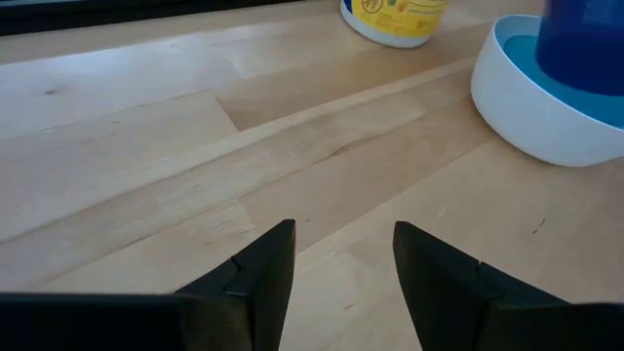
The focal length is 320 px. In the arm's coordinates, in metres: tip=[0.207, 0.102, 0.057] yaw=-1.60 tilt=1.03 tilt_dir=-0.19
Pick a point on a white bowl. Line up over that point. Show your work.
White bowl: pixel (549, 130)
Going straight down, the gripper lands at: (302, 291)
Gap right in the picture ≈ 0.174 m
Gap up in the picture ≈ 0.117 m
Picture right, in the arm's axes = (cos(yaw), sin(yaw)) = (cos(-1.60), sin(-1.60)) = (-0.029, -1.000)
Picture up, in the arm's axes = (-sin(yaw), cos(yaw)) = (1.000, -0.029)
Move = gap right × picture right + gap up × picture up = 0.174 × (-0.029, -1.000) + 0.117 × (1.000, -0.029) = (0.112, -0.177) m
New position = tip + move = (0.207, 0.102) + (0.112, -0.177) = (0.319, -0.075) m
Distance to move = √(0.112² + (-0.177)²) = 0.209 m
Lined up already (within 0.02 m)? 0.209 ≥ 0.02, so no
